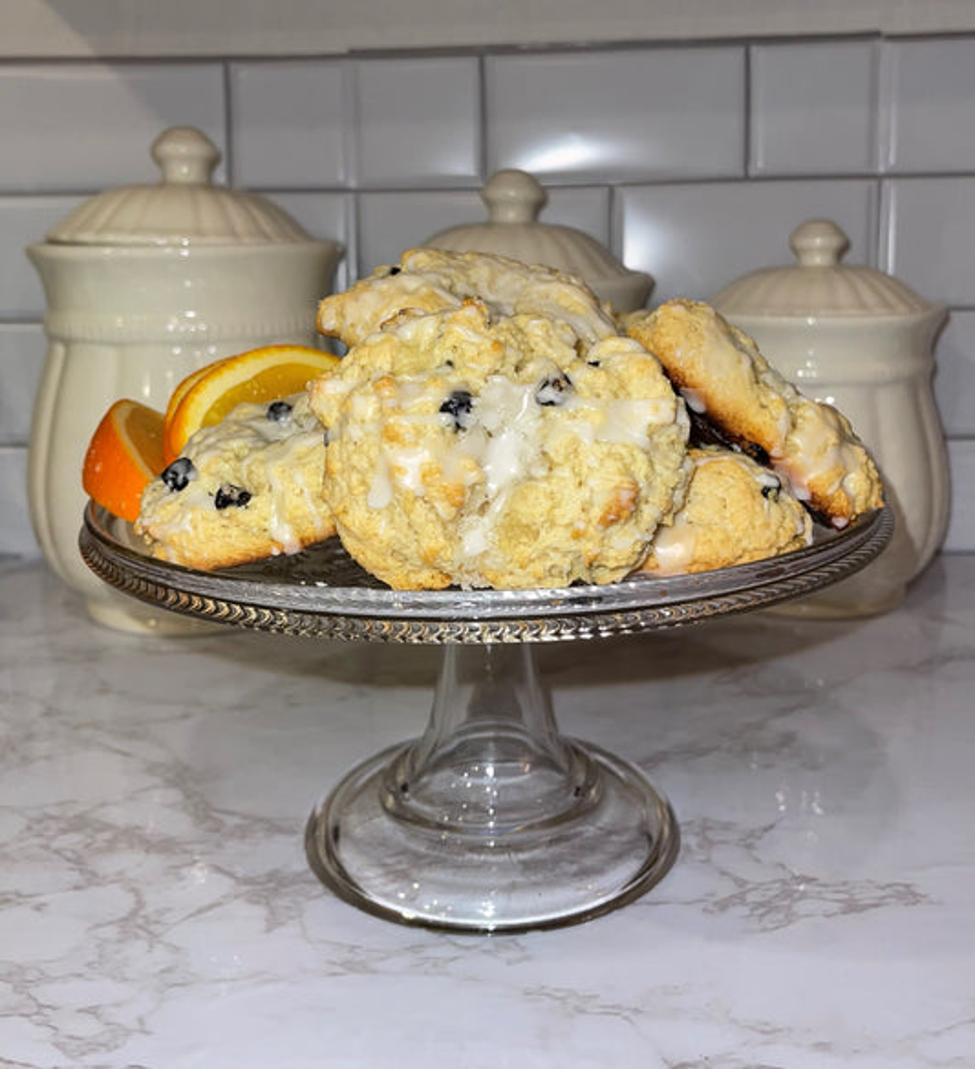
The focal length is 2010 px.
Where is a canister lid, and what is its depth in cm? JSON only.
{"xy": [178, 205], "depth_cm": 89.8}
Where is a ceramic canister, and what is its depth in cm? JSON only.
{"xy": [152, 324], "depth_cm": 90.1}
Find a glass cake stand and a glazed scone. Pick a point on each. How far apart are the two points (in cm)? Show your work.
Glass cake stand: at (482, 729), depth ≈ 76.8 cm
Glazed scone: at (500, 451), depth ≈ 63.0 cm
Difference in the image plane ≈ 10.1 cm
Depth difference = 76.8 - 63.0 = 13.8 cm
Distance = sqrt(difference in the image plane^2 + depth difference^2) = sqrt(10.1^2 + 13.8^2) = 17.1 cm
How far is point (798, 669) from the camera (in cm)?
90.1
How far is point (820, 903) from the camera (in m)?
0.688
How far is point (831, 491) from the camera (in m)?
0.688
